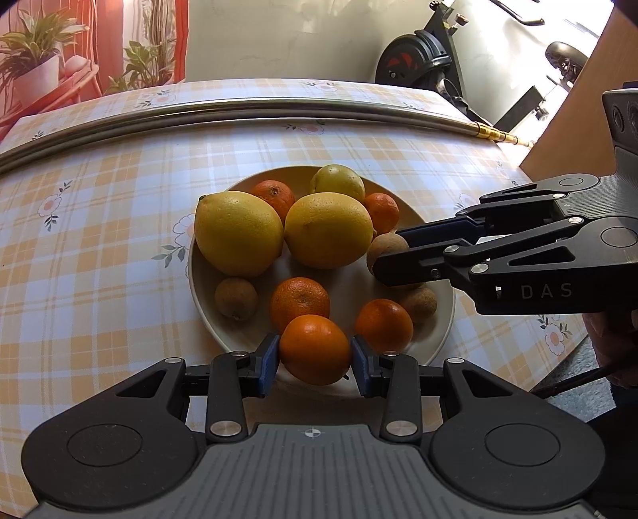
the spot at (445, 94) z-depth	29.2 in
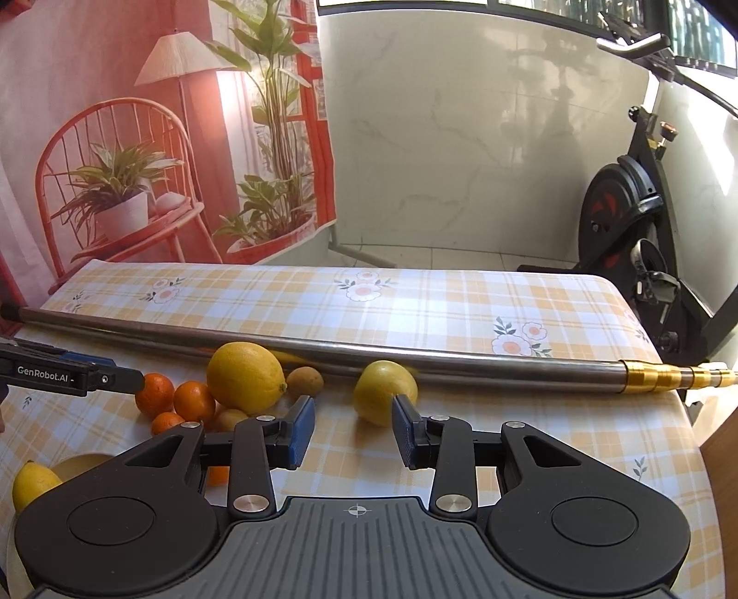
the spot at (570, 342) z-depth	11.6 in
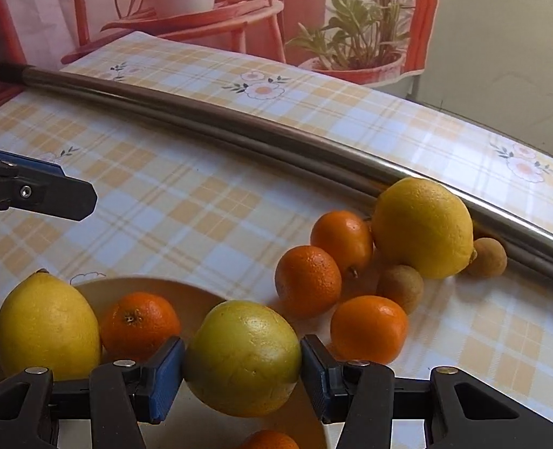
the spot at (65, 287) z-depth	6.9 in
